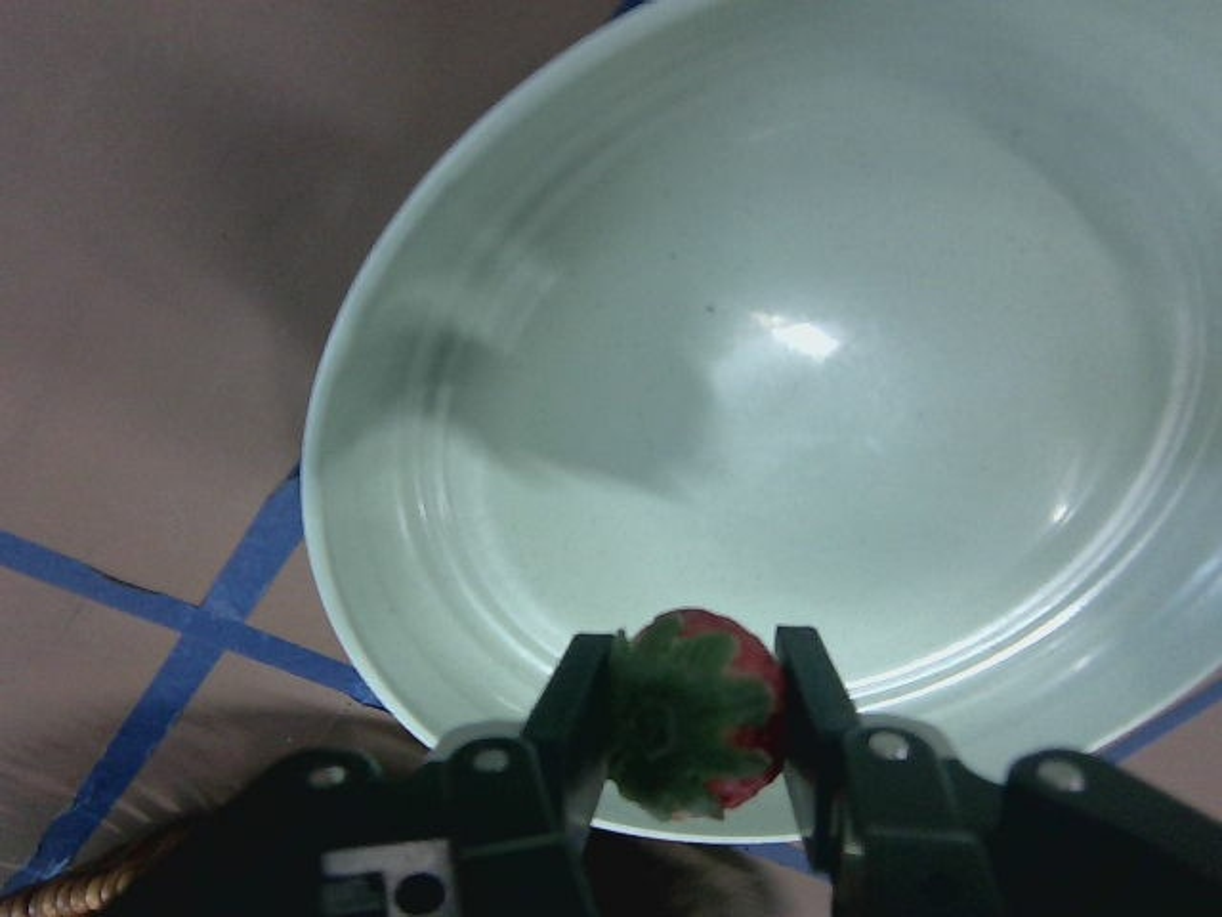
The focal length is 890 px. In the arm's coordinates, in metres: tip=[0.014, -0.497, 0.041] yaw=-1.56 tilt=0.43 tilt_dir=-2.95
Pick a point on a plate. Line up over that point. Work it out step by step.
Plate: pixel (799, 314)
Where the gripper would land: (690, 672)
Offset right in the image: about 0.023 m
Offset up in the image: about 0.051 m
Image right, in the arm's axes = (cos(yaw), sin(yaw)) = (cos(-1.56), sin(-1.56)) = (0.011, -1.000)
Image up, in the arm's axes = (-sin(yaw), cos(yaw)) = (1.000, 0.011)
Move = offset right * image right + offset up * image up = 0.023 * (0.011, -1.000) + 0.051 * (1.000, 0.011) = (0.051, -0.022) m
New position = tip + move = (0.014, -0.497) + (0.051, -0.022) = (0.065, -0.519) m
Distance to move = sqrt(0.051^2 + (-0.022)^2) = 0.056 m
Lined up to begin with (within 0.02 m)? 0.056 >= 0.02, so no
